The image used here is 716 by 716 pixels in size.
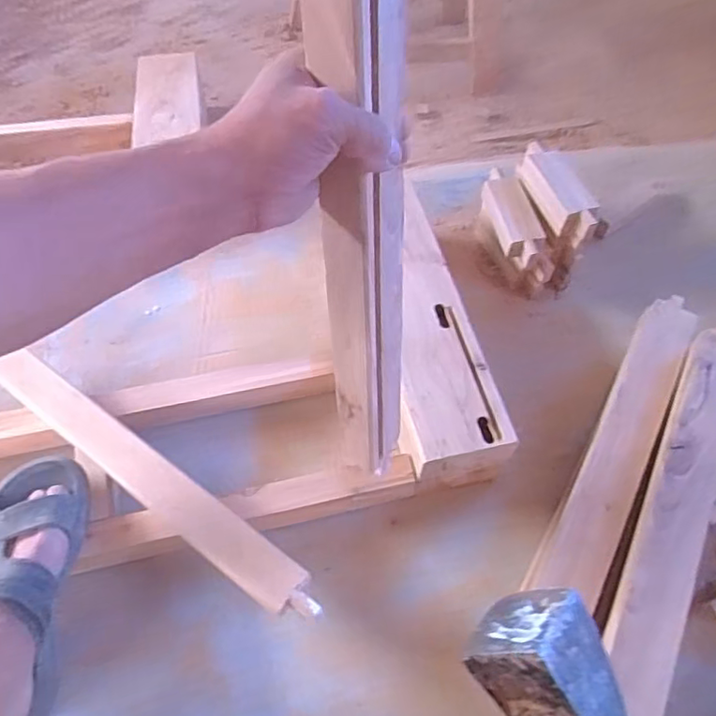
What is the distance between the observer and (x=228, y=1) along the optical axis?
1571mm

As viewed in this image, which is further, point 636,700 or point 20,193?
point 636,700

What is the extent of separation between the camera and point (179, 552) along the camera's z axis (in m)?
0.71

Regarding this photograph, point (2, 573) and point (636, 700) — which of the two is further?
point (2, 573)

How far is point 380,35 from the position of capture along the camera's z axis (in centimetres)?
33.1

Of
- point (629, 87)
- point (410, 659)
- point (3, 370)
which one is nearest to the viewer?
point (410, 659)

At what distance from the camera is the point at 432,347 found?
2.465ft

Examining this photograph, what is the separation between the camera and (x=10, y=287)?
265 millimetres

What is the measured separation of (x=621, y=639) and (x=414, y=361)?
0.36m

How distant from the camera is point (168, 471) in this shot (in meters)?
0.67

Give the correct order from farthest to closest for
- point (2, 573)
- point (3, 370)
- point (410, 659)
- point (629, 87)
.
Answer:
point (629, 87), point (3, 370), point (410, 659), point (2, 573)

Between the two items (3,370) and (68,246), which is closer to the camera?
(68,246)

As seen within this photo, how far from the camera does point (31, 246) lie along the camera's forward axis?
26.8 cm

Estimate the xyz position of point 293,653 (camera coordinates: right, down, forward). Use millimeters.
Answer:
(-71, 329, 662)

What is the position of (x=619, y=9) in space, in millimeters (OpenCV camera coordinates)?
(710, -947, 1619)

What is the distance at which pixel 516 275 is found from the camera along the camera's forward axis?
91.2 centimetres

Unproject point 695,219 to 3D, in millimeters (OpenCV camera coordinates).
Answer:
(562, -230, 991)

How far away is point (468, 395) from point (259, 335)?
1.104 ft

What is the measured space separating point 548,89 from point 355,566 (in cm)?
121.0

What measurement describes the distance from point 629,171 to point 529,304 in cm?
39.3

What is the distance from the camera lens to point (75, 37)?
4.971ft

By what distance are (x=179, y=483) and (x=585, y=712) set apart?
0.53 m

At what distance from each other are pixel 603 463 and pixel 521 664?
1.657 ft
